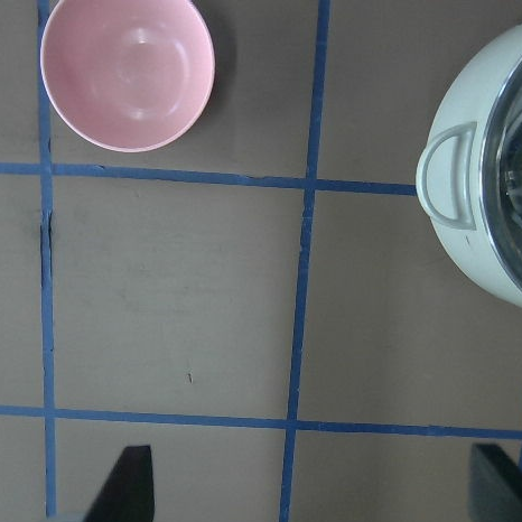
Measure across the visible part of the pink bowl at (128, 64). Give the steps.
Physical size ≈ 13.3 cm
Edges: (43, 76), (213, 76)
Size in pixels = 213 − 43 = 170 px
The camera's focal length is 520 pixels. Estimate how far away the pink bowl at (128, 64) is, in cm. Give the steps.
Distance = focal length × physical size / size in pixels = 520 × 13.3 / 170 = 40.7 cm
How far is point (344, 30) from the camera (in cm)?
45.1
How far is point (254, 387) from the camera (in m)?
0.512
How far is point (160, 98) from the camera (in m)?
0.451
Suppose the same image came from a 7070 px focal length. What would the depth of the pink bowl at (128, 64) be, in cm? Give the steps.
Distance = focal length × physical size / size in pixels = 7070 × 13.3 / 170 = 553.1 cm
